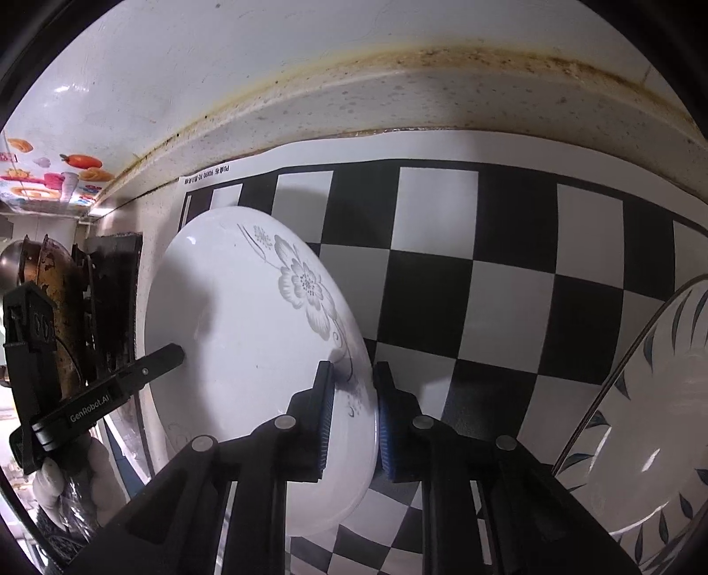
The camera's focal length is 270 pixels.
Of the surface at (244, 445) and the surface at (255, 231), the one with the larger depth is the surface at (255, 231).
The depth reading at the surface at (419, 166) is 0.124m.
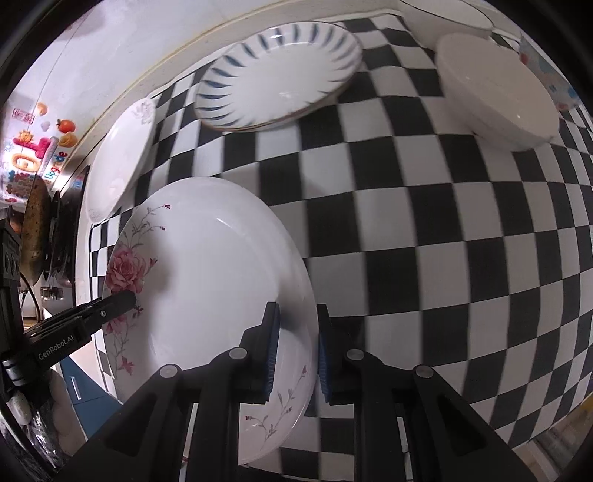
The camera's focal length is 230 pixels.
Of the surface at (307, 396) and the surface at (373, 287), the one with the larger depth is the surface at (373, 287).
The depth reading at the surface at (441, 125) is 0.146m.
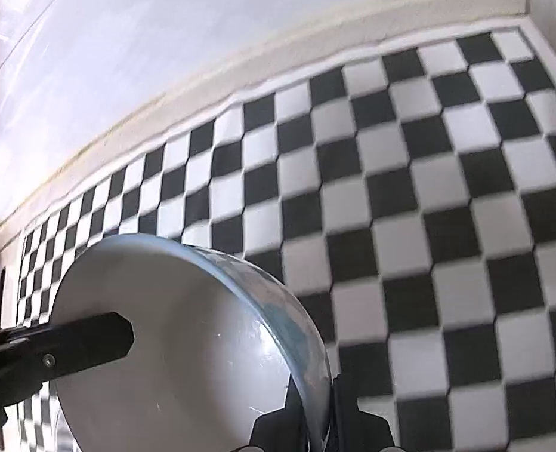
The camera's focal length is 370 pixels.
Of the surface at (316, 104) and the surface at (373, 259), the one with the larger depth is the surface at (316, 104).
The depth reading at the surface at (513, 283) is 0.220m.
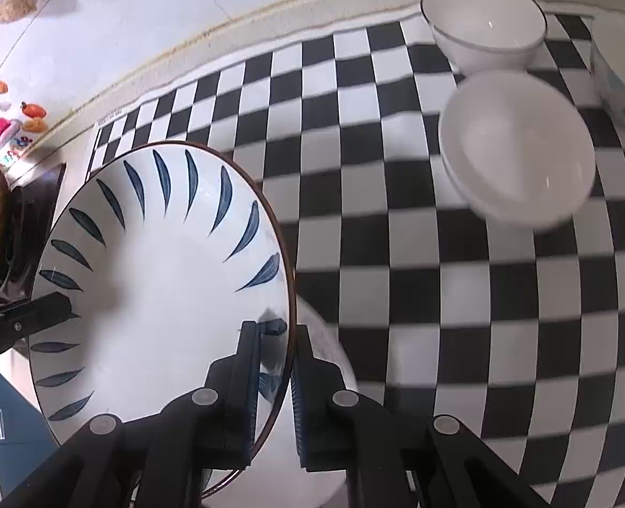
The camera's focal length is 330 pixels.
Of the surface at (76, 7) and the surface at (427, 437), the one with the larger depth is the surface at (76, 7).
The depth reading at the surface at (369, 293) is 0.261m.
